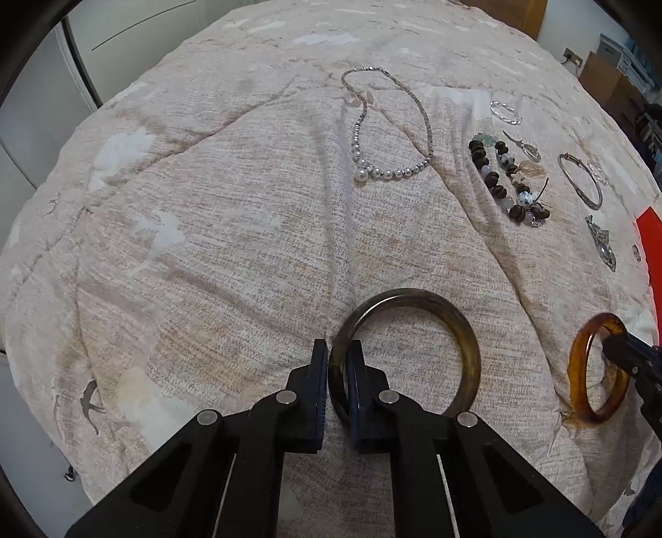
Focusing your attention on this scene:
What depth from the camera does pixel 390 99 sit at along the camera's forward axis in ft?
0.552

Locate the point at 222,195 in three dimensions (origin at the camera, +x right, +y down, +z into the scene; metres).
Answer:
(-0.068, -0.052, 0.135)

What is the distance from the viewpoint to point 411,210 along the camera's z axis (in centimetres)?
12.9

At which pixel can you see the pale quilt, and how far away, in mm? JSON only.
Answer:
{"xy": [206, 248], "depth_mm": 124}

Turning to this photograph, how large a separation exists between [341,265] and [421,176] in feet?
0.245

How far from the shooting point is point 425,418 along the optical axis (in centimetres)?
6.5

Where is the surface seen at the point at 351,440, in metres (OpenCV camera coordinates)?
(0.006, 0.068, 0.094)

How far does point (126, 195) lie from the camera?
14.0 centimetres

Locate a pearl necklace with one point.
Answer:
(389, 174)

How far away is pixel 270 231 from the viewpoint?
12.6 cm

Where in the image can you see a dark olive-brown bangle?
(463,335)

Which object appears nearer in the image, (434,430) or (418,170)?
(434,430)

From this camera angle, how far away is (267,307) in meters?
0.114

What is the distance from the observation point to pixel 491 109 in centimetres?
17.6

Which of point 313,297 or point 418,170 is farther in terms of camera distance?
point 418,170

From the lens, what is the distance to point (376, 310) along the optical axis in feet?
0.368

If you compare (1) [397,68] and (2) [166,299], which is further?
(1) [397,68]

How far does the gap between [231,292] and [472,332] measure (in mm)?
118

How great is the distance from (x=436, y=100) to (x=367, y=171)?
0.125 meters

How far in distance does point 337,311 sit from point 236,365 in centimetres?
5.2
